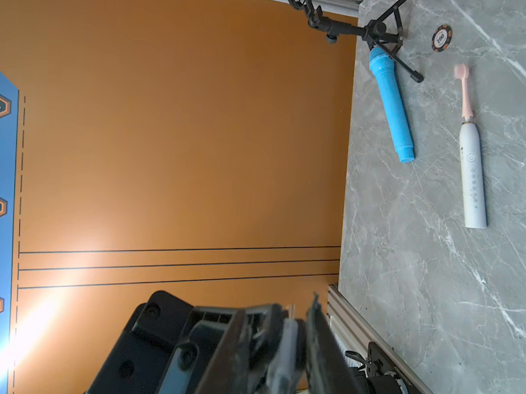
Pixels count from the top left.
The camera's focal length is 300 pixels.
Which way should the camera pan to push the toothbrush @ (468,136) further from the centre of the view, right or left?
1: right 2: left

2

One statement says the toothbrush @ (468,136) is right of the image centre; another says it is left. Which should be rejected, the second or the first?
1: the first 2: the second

2

